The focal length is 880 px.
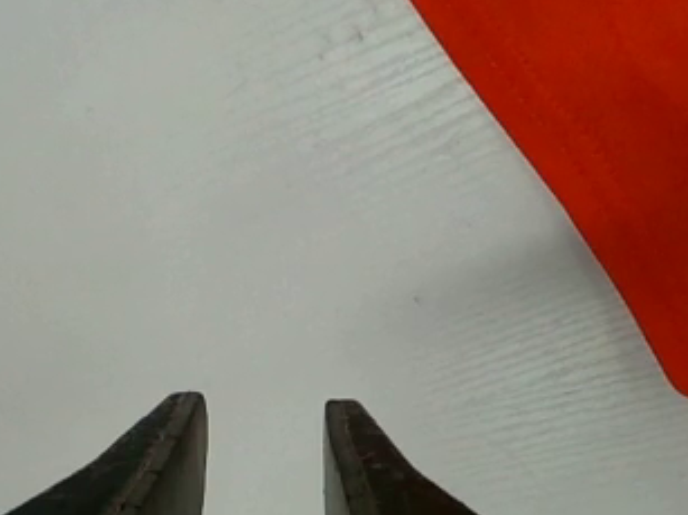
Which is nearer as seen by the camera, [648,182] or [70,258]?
[648,182]

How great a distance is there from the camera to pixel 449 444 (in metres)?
0.280

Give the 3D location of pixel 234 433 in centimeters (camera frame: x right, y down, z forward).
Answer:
(-3.9, 6.3, 30.7)

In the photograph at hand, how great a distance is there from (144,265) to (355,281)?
7.7cm

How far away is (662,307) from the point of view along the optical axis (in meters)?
0.243

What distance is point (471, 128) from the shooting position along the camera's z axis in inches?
10.09

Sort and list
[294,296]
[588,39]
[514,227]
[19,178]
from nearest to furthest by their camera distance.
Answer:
1. [588,39]
2. [514,227]
3. [294,296]
4. [19,178]

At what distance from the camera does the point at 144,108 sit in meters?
0.290

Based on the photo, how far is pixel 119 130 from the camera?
0.295 m

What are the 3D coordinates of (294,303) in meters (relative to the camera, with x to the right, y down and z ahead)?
(-0.016, 0.015, 0.287)

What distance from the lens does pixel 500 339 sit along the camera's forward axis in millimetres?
267

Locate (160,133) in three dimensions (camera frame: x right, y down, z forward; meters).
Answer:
(-0.061, -0.041, 0.290)

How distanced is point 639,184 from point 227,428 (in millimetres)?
160

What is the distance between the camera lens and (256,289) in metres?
0.291

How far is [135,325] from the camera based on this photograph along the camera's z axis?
311 mm

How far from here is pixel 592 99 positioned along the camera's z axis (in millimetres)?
239

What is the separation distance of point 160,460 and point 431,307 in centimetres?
17.1

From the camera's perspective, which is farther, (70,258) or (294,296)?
(70,258)

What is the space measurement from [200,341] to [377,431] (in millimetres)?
187

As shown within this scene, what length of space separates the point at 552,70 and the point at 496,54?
16mm

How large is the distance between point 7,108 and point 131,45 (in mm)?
57

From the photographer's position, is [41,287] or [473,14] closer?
[473,14]

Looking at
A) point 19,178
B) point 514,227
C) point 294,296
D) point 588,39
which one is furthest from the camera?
point 19,178
